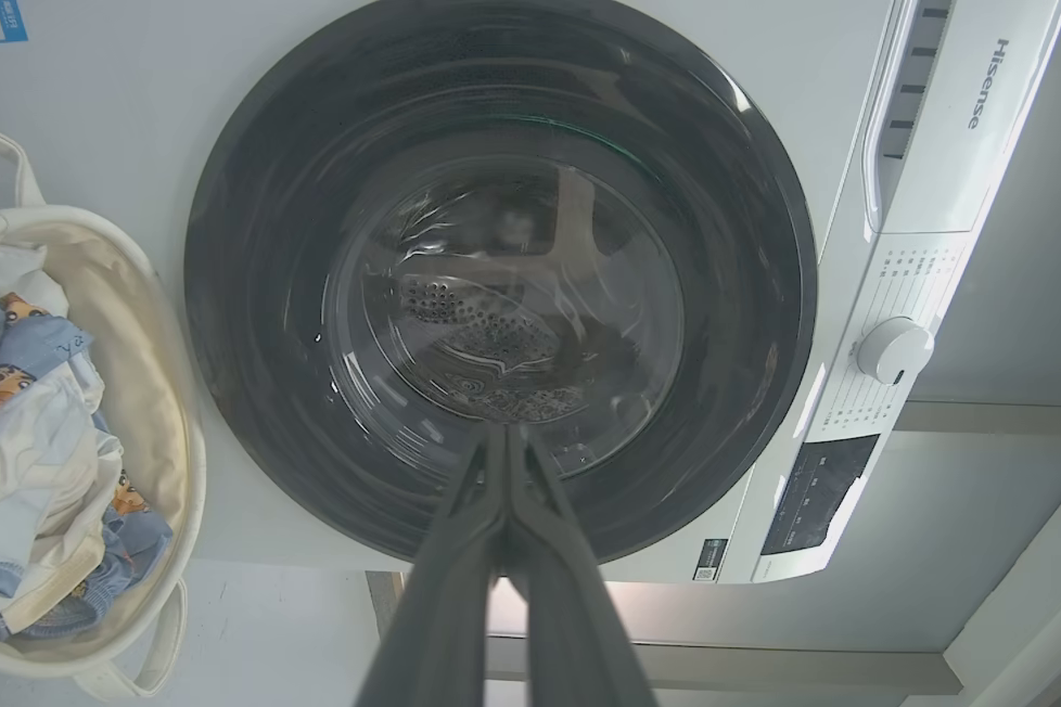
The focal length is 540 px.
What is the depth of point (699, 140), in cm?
34.6
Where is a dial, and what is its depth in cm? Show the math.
Position in the image: (894, 349)
Edge pixels: (877, 379), (912, 321)
Apparent size = √((912 - 877)² + (379 - 321)²) = 68 px
True size ≈ 5.6 cm
Depth = focal length × true size / apparent size = 540 × 5.6 / 68 = 44.5 cm
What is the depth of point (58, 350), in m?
0.365
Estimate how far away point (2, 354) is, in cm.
32.3
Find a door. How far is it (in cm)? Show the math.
Position in the image: (259, 325)
Edge pixels: (184, 280), (814, 280)
Apparent size = 814 - 184 = 630 px
True size ≈ 46.4 cm
Depth = focal length × true size / apparent size = 540 × 46.4 / 630 = 39.8 cm
